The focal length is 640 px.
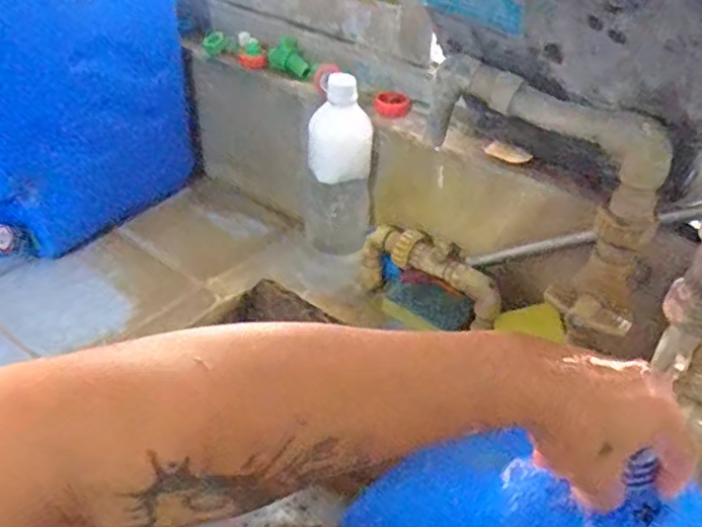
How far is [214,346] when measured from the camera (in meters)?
0.263

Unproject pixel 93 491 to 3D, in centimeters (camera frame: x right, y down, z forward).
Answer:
(-8.8, 7.8, 22.5)

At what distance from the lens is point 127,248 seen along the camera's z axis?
92.9 centimetres

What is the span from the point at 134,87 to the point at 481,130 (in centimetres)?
50.5

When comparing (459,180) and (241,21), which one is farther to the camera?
(241,21)

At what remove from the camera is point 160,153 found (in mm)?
1007

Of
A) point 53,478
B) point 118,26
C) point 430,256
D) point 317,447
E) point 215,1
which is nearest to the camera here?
point 53,478

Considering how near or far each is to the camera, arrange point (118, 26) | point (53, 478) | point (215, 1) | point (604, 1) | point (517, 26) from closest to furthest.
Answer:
1. point (53, 478)
2. point (604, 1)
3. point (517, 26)
4. point (118, 26)
5. point (215, 1)

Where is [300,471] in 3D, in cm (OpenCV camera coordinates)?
(-2.1, 8.7, 26.7)

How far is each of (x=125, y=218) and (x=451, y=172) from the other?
51.4cm

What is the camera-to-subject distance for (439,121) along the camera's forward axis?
0.596m

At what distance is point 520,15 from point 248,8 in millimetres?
602

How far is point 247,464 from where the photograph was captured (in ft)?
0.826

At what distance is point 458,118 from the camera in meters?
0.790

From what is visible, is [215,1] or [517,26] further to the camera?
[215,1]

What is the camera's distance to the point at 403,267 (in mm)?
789

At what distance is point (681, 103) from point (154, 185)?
30.66 inches

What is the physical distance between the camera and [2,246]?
2.809 ft

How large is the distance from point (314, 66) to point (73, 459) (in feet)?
2.455

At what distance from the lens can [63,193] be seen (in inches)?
36.55

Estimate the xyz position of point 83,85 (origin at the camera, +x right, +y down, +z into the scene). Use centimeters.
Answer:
(-35.2, -23.4, 89.4)

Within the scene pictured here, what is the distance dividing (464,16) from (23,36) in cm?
56.6
